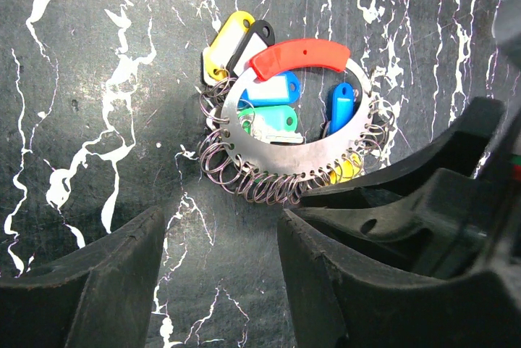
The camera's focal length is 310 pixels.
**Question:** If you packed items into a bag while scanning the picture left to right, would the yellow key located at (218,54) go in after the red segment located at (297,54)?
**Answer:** no

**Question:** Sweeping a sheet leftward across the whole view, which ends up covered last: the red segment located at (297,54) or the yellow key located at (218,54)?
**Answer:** the yellow key

